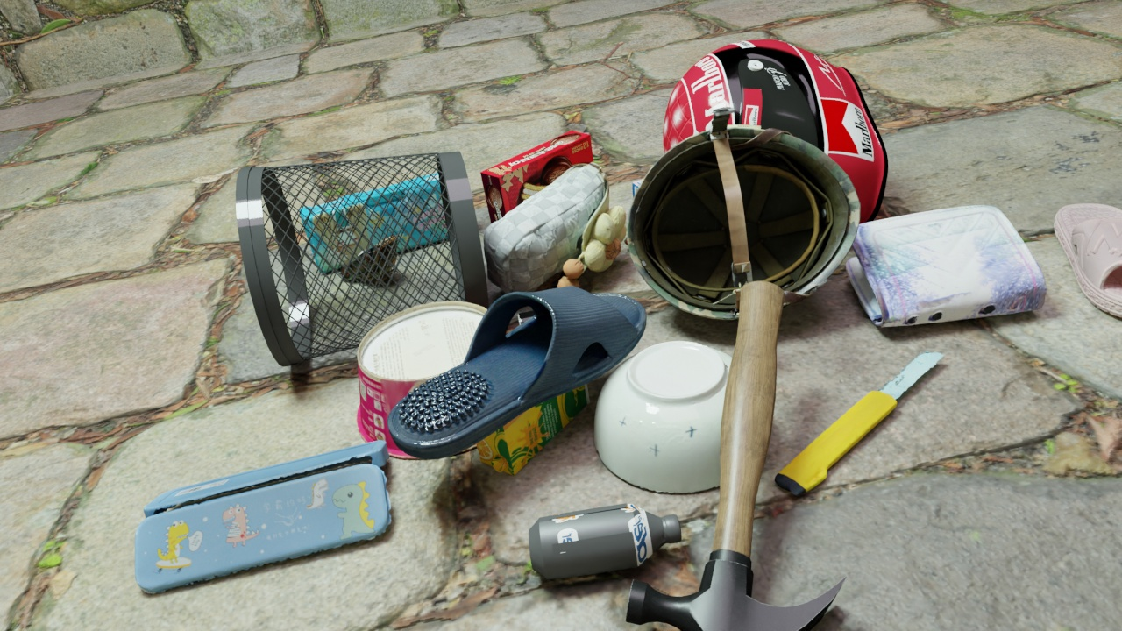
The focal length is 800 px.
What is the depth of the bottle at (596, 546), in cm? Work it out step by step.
Edge pixels: (529, 552), (680, 527)
True span parallel to the image plane ≈ 11.3 cm
Apparent span = √((680 − 529)² + (552 − 527)²) = 153 px
Distance = focal length × true span ÷ apparent span = 800 × 11.3 ÷ 153 = 59.1 cm
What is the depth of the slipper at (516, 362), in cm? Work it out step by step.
Edge pixels: (391, 435), (637, 302)
True span parallel to the image plane ≈ 24.0 cm
Apparent span = √((637 − 391)² + (435 − 302)²) = 280 px
Distance = focal length × true span ÷ apparent span = 800 × 24.0 ÷ 280 = 68.6 cm
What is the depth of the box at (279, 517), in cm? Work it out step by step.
Edge pixels: (135, 549), (385, 485)
True span parallel to the image plane ≈ 21.9 cm
Apparent span = √((385 − 135)² + (549 − 485)²) = 258 px
Distance = focal length × true span ÷ apparent span = 800 × 21.9 ÷ 258 = 67.9 cm
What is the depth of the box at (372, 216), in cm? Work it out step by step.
Edge pixels: (308, 241), (443, 205)
True span parallel to the image plane ≈ 19.8 cm
Apparent span = √((443 − 308)² + (241 − 205)²) = 140 px
Distance = focal length × true span ÷ apparent span = 800 × 19.8 ÷ 140 = 113.1 cm
